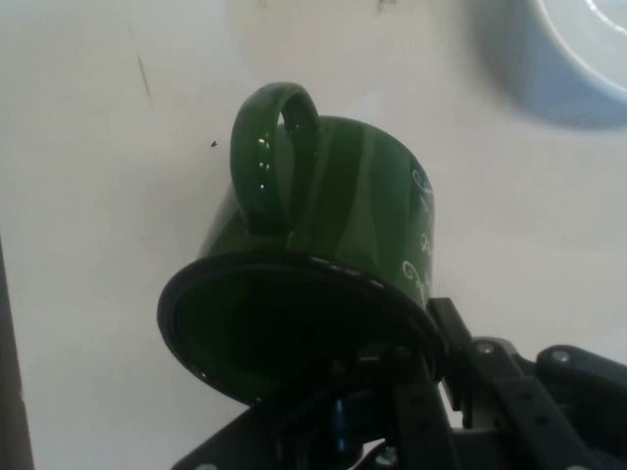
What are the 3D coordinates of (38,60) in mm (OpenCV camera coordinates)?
(-176, -111, 381)

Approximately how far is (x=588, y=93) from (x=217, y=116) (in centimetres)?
20.7

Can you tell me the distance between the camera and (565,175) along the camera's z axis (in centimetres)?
32.2

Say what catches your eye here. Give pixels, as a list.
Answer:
- green mug (323,246)

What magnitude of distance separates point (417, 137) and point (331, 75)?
6.1cm

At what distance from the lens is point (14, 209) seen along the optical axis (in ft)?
1.365

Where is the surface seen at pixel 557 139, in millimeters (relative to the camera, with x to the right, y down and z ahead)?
(130, -51, 319)

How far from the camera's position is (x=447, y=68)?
0.323 metres

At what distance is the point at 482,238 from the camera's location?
0.343 metres

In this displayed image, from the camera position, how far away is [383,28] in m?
0.326

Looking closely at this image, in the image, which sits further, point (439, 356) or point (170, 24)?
point (170, 24)

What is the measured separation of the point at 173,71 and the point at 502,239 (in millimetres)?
219

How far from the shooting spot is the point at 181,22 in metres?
0.353

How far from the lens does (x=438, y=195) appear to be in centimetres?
34.3

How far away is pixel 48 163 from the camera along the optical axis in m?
0.400

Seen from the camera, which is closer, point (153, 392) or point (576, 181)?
point (576, 181)

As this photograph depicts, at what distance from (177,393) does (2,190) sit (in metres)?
0.187

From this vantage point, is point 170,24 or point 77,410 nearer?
point 170,24
